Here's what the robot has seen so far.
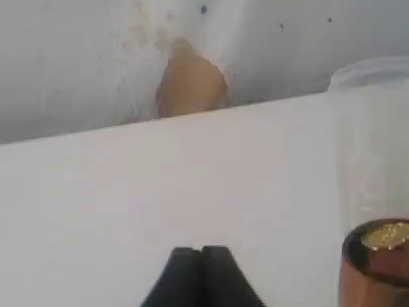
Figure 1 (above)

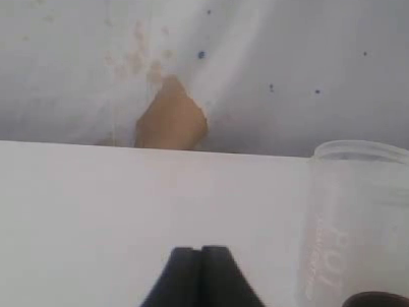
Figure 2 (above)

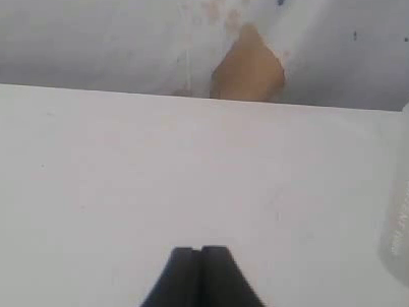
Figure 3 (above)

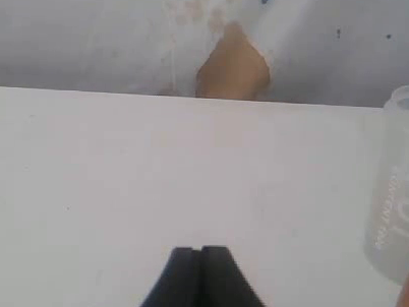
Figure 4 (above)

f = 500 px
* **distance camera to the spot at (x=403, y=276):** 40 centimetres.
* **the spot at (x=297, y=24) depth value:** 73 centimetres.
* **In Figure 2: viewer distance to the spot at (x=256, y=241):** 54 centimetres.
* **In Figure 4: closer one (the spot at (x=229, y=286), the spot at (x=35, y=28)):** The spot at (x=229, y=286).
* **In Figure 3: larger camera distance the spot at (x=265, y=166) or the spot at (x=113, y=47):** The spot at (x=113, y=47).
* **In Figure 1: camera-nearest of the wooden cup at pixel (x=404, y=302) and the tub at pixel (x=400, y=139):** The wooden cup.
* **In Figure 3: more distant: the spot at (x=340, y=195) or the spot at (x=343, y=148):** The spot at (x=343, y=148).
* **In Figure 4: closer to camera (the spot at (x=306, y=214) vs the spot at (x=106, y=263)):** The spot at (x=106, y=263).
